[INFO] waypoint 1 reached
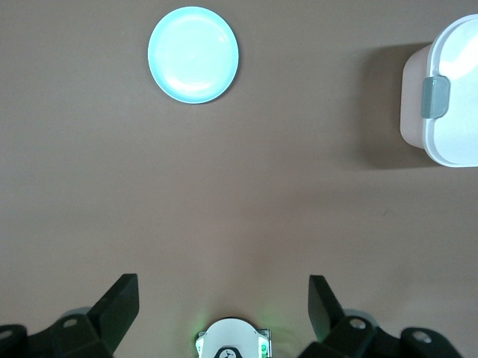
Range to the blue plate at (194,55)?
59.5 centimetres
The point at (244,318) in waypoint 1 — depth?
74.5 centimetres
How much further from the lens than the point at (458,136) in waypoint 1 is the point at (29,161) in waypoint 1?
18.2 centimetres
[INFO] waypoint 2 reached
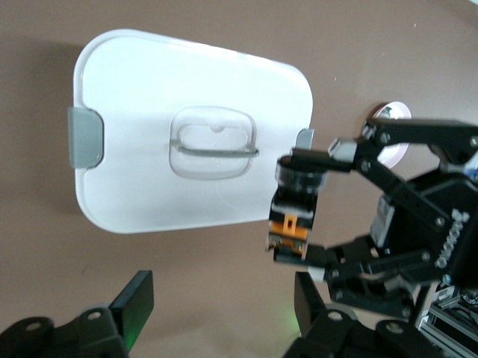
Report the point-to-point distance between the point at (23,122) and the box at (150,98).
21.4 centimetres
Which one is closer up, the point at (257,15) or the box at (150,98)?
the box at (150,98)
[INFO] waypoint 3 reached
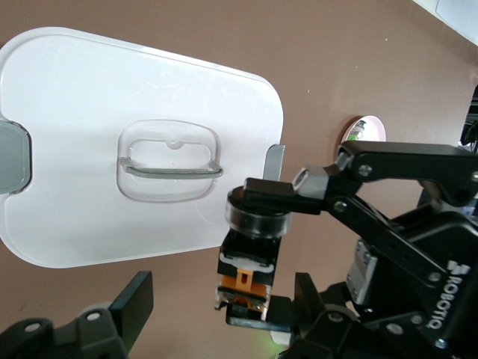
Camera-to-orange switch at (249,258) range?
14.3 centimetres
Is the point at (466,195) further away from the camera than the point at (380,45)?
no
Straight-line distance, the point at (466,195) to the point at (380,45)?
74.7 centimetres
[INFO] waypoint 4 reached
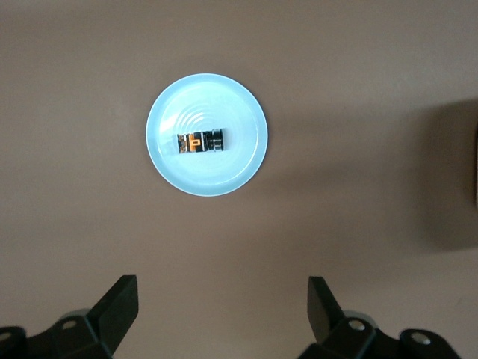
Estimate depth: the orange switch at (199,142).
42.5 centimetres
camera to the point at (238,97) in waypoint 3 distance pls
37.5 centimetres
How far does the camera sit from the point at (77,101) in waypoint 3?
27.3 centimetres
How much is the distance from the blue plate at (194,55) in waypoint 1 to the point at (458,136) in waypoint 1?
50.9 centimetres
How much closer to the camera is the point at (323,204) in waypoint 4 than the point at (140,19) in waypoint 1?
10.0 centimetres
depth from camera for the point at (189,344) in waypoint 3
62.9 centimetres
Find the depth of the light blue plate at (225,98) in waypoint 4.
44.0 centimetres
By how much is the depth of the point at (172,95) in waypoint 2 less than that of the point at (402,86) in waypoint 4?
10.5 centimetres
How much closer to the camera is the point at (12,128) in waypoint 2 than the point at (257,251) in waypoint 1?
29.9 centimetres
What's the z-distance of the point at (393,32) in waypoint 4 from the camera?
43.5 centimetres
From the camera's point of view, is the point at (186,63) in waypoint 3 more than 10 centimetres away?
yes
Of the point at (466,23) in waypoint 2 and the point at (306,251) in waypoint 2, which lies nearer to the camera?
the point at (306,251) in waypoint 2
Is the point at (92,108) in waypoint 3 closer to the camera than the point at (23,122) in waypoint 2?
yes
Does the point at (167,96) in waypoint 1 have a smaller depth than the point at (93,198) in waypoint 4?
no
